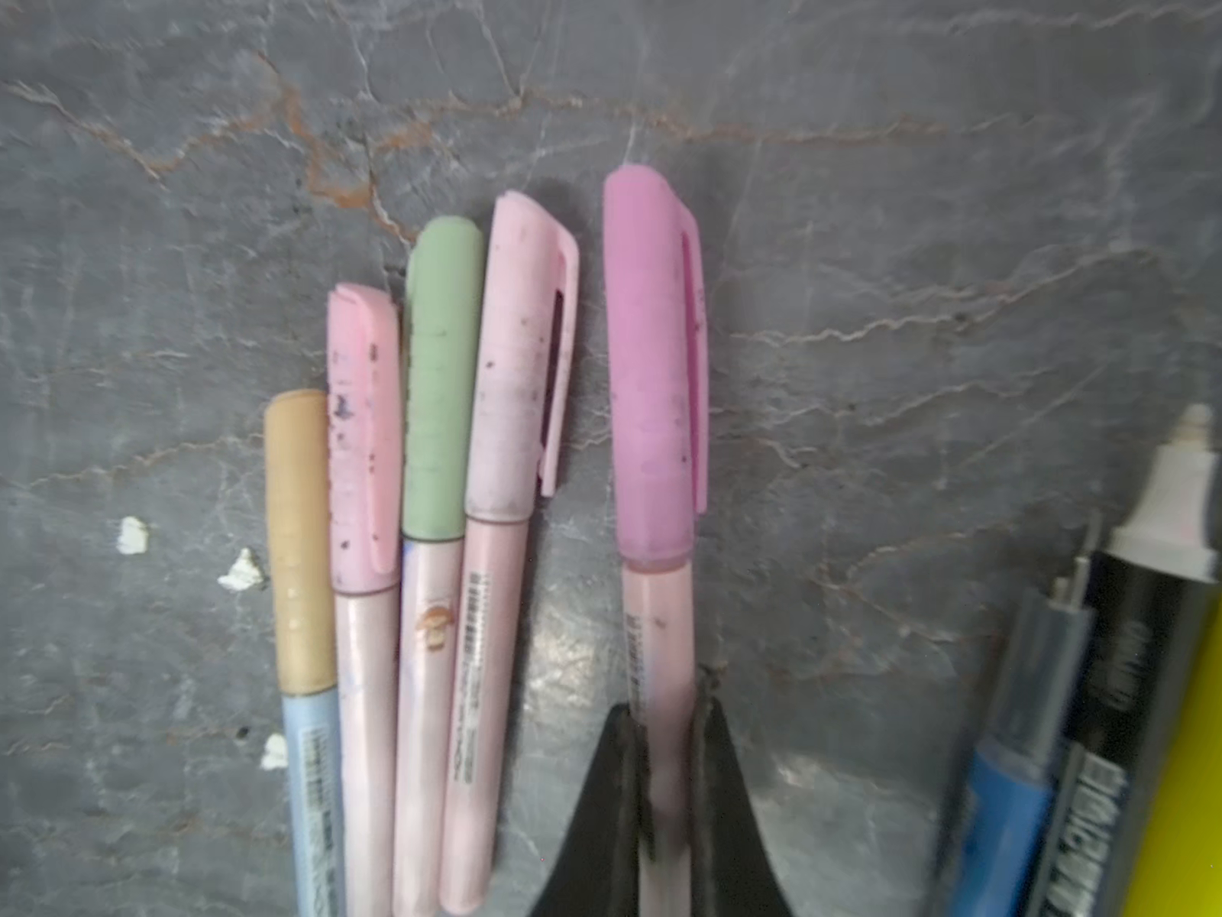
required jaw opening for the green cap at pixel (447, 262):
13 millimeters
